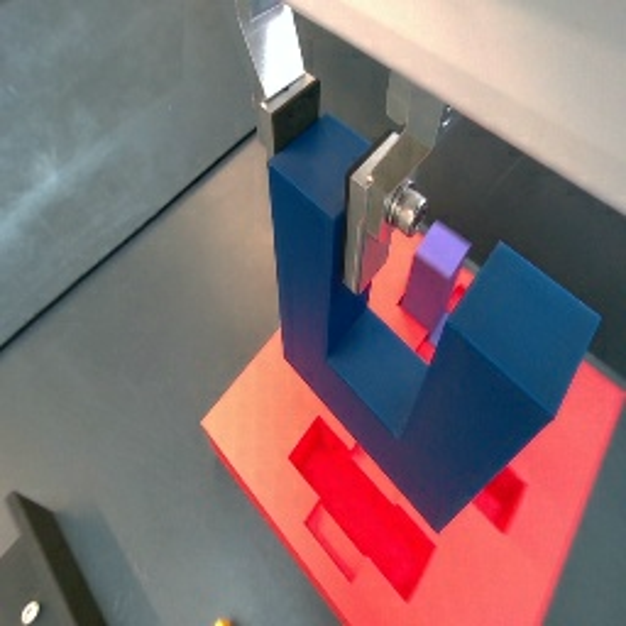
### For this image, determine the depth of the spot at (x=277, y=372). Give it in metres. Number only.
0.304

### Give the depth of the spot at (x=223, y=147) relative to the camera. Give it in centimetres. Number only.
49.0

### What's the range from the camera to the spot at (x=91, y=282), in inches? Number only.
16.3

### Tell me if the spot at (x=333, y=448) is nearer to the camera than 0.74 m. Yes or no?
yes

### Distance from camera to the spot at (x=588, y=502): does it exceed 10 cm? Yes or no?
yes

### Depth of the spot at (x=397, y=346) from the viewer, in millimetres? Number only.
185

